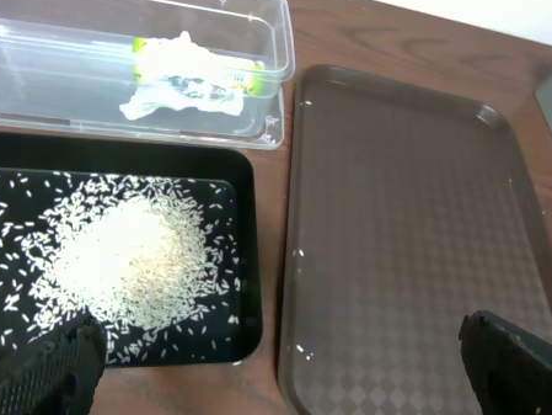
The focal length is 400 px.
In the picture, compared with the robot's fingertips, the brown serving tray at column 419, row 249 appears higher.
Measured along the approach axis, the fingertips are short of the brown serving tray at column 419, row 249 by 27.3 centimeters.
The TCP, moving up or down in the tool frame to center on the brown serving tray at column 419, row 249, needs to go 15.9 centimeters down.
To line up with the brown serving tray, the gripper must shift right.
